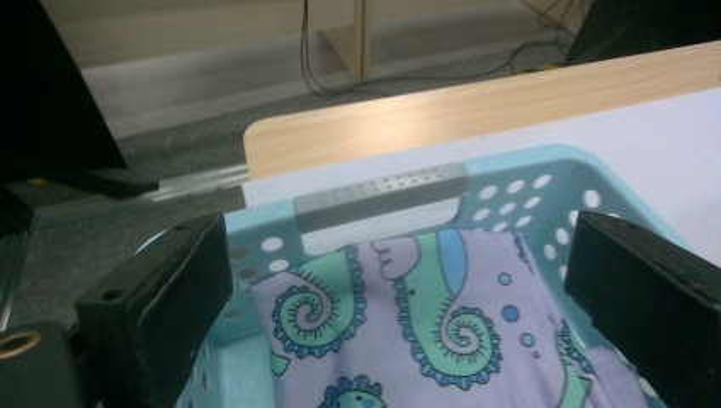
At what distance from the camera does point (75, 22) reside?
3.293 ft

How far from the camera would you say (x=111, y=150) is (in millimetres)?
975

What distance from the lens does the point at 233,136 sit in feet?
4.167

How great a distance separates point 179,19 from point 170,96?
391 millimetres

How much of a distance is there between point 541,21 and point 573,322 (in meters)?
2.123

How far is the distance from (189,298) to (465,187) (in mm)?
134

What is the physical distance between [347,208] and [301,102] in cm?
131.5

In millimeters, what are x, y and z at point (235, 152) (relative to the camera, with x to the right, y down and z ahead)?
(-410, -169, 1222)

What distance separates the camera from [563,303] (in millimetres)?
208

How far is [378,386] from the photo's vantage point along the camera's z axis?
156mm

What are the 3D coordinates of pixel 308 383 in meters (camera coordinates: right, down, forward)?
(-0.022, 0.079, 0.161)

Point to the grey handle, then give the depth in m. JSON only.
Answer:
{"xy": [383, 196], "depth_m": 0.163}

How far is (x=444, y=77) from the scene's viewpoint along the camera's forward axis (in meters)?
1.546

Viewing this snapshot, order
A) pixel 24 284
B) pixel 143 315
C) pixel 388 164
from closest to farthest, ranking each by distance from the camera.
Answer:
pixel 143 315 < pixel 388 164 < pixel 24 284

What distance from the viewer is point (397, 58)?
5.321ft

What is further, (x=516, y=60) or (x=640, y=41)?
(x=516, y=60)

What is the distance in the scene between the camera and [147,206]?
1.063m

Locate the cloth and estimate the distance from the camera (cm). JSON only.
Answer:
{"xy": [400, 339], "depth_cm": 16.6}

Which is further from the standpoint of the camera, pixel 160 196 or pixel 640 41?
pixel 640 41
